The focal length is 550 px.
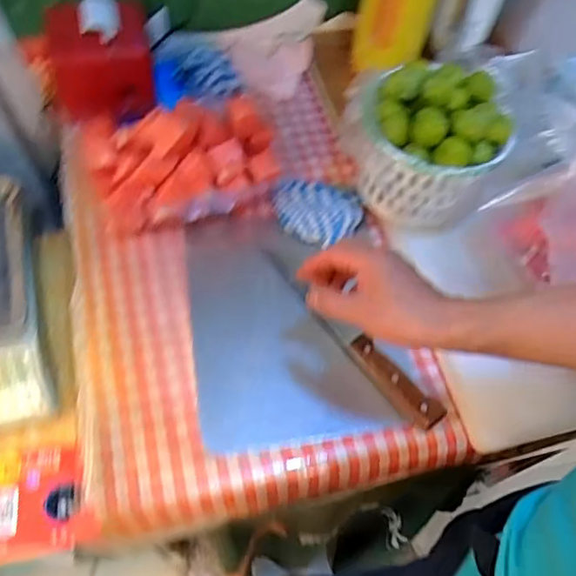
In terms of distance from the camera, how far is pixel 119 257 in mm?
677

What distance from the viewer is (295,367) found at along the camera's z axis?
24.04 inches

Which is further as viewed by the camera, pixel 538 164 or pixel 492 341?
pixel 538 164

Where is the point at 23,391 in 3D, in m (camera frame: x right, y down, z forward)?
(-0.338, 0.133, 0.705)

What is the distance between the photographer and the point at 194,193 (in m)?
0.652

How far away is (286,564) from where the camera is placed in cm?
122.2

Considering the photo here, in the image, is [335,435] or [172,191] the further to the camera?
[172,191]

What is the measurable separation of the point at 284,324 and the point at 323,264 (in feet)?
0.530

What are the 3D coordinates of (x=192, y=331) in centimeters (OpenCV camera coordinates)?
(-11.1, 5.0, 64.1)

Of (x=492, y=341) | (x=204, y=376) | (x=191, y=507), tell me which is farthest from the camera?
(x=204, y=376)

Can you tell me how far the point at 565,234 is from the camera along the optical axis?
55.4 cm

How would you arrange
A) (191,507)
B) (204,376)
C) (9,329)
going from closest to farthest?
(191,507)
(204,376)
(9,329)

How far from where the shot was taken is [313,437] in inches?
22.78

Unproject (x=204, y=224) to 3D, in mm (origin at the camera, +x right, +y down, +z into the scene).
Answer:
(-106, -82, 702)

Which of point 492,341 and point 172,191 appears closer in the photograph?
point 492,341

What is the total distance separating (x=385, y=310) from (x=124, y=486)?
31.7 centimetres

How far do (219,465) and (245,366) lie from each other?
4.34 inches

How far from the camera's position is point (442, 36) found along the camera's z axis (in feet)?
2.560

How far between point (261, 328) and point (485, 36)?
0.533 meters

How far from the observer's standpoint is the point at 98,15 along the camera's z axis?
27.73 inches

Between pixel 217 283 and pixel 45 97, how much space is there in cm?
42.6

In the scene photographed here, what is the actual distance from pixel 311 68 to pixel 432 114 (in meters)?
0.312

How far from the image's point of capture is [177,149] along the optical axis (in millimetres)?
679
